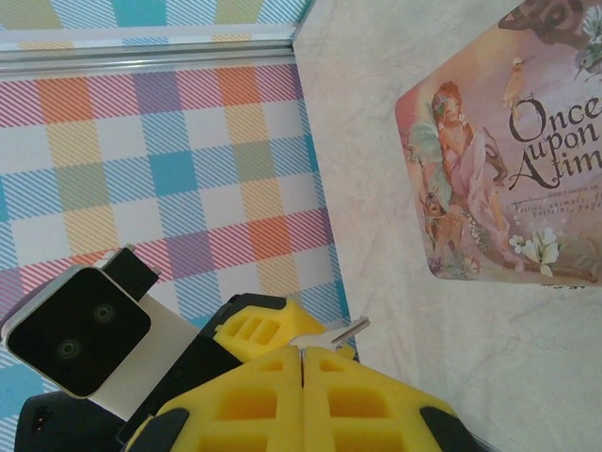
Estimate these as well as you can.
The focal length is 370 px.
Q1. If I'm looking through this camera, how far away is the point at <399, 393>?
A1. 0.068 meters

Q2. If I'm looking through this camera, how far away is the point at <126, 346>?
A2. 0.162 meters

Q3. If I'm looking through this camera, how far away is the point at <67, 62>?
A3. 0.719 meters

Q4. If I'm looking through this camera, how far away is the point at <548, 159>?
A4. 0.230 meters

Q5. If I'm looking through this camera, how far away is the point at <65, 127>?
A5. 0.726 meters

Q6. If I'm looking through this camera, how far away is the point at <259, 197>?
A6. 0.832 meters

